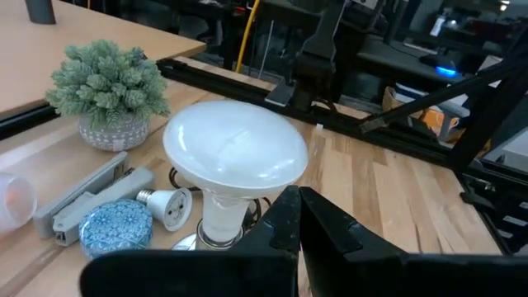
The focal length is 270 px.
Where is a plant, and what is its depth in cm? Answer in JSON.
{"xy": [110, 85], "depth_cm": 33.0}
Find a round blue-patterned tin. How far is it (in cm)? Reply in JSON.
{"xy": [116, 225], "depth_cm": 24.5}
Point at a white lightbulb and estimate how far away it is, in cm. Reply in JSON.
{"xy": [235, 147], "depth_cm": 15.9}
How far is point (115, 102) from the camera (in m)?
0.33
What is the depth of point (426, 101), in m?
0.52
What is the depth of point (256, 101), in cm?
61.5
